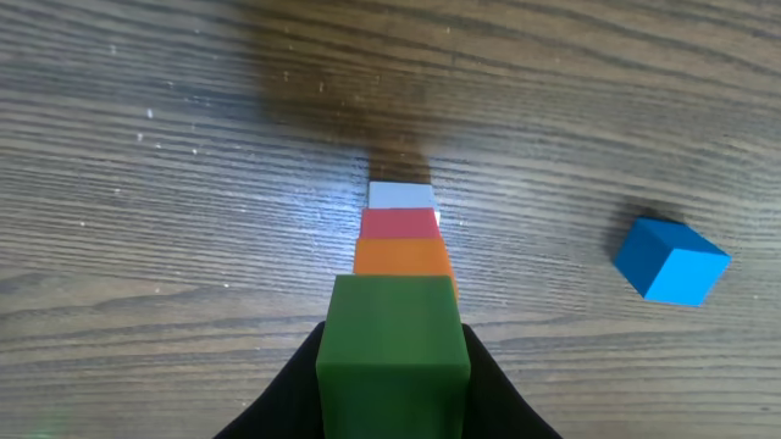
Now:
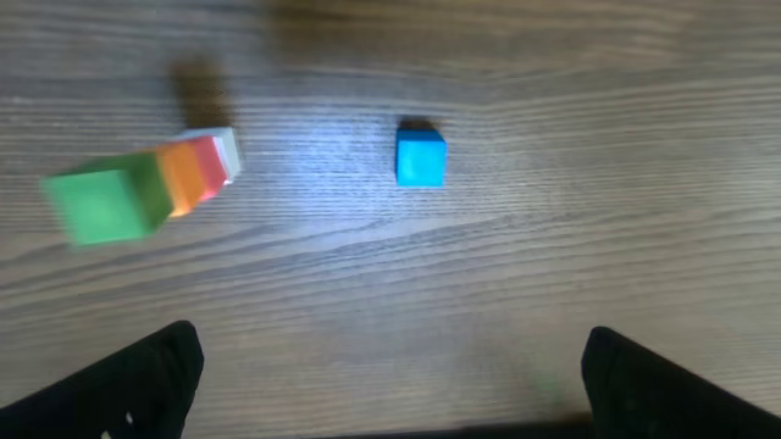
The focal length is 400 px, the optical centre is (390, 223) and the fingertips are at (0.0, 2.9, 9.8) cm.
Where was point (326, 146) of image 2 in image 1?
[541, 225]
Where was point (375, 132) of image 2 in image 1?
[609, 216]
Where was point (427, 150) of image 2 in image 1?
[703, 263]
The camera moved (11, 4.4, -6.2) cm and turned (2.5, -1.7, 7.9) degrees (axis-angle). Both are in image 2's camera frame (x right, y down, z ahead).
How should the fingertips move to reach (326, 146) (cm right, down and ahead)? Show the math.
In image 1: (541, 225)
Lens distortion: small
With the camera's turn undone = (541, 225) rotated by (-2.5, 1.7, -7.9) degrees = (555, 221)
Shift in x = 555 - 326 = 229 px
Pixels from centre = 555 - 390 = 165 px
Depth = (focal length · move right - pixels from centre · move ahead) / shift = (400 · 11 - 165 · (-6.2)) / 229 = (4400 - (-1023)) / 229 = 5423 / 229 = 23.7 cm
Right of the camera = (x - centre x) · depth / focal length = (326 - 390) · 23.7 / 400 = -3.8 cm
Down from the camera = (y - centre y) · depth / focal length = (146 - 223) · 23.7 / 400 = -4.6 cm
From the fingertips = (right, down, depth) - fingertips = (-3.8, -4.6, 23.7) - (0.0, 2.9, 9.8) = (-3.8, -7.5, 13.9) cm
Would closing now pinch that exact spot? no
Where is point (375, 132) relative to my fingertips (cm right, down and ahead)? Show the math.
In image 1: (609, 216)
Lens distortion: small
With the camera's turn undone = (609, 216) rotated by (-2.5, 1.7, -7.9) degrees = (622, 202)
Shift in x = 622 - 375 = 247 px
Pixels from centre = 622 - 390 = 232 px
Depth = (focal length · move right - pixels from centre · move ahead) / shift = (400 · 11 - 232 · (-6.2)) / 247 = (4400 - (-1438.4)) / 247 = 5838.4 / 247 = 23.6 cm
Right of the camera = (x - centre x) · depth / focal length = (375 - 390) · 23.6 / 400 = -0.9 cm
Down from the camera = (y - centre y) · depth / focal length = (132 - 223) · 23.6 / 400 = -5.4 cm
From the fingertips = (right, down, depth) - fingertips = (-0.9, -5.4, 23.6) - (0.0, 2.9, 9.8) = (-0.9, -8.3, 13.8) cm
Would closing now pinch that exact spot? no
